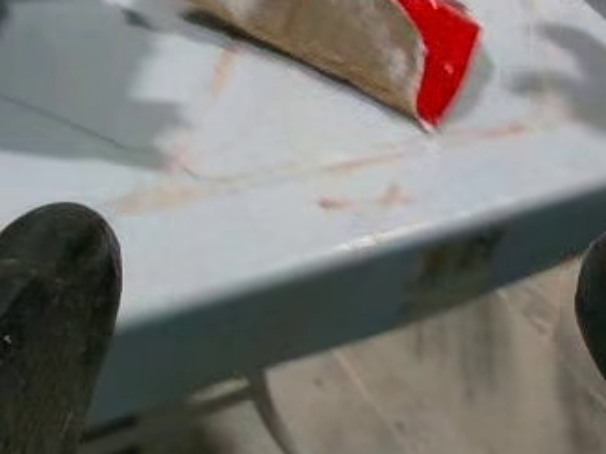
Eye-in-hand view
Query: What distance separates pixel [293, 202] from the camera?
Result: 20.8 cm
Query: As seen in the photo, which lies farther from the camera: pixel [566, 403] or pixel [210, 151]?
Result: Pixel [566, 403]
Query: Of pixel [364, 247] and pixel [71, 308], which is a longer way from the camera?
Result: Pixel [364, 247]
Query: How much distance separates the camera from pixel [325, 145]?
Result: 22.9 cm
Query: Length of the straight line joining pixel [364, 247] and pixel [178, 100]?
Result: 7.7 cm
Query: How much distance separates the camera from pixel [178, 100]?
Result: 23.1 cm
